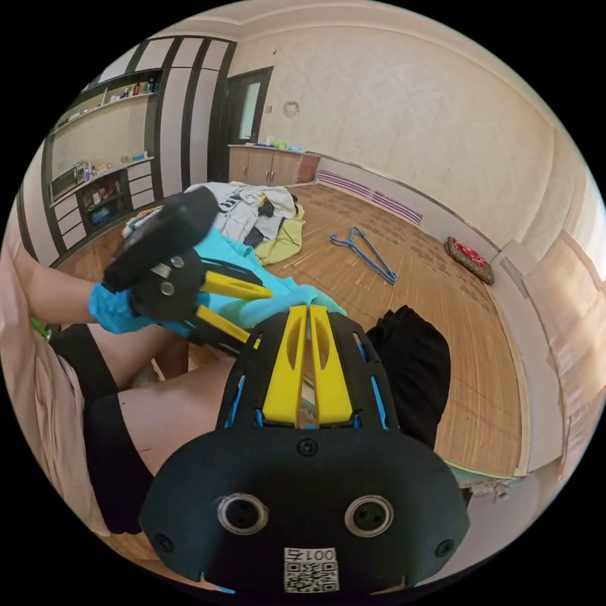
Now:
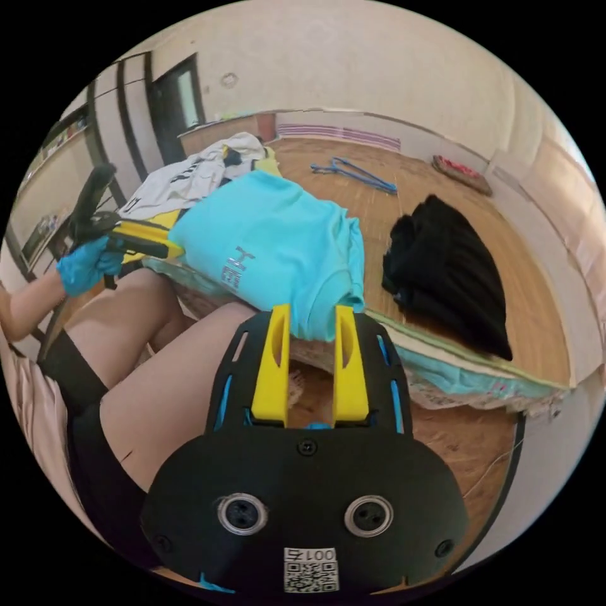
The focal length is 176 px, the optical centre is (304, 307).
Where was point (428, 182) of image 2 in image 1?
[432, 268]
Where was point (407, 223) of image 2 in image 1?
[379, 331]
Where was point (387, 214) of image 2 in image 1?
[375, 306]
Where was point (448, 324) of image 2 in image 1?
hidden
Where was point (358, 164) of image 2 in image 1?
[373, 238]
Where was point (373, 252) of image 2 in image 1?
hidden
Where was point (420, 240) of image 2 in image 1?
[380, 351]
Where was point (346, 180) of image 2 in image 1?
[355, 258]
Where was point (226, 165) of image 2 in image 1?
[260, 214]
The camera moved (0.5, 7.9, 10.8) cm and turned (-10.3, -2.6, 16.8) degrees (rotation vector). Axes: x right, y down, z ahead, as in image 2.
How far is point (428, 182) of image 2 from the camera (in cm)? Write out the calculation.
Same point in image 1: (432, 268)
Lens distortion: too large to triangulate
Depth ~ 69.0 cm
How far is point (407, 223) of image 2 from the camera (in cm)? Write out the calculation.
Same point in image 1: (379, 331)
Lens distortion: too large to triangulate
Depth ~ 25.5 cm
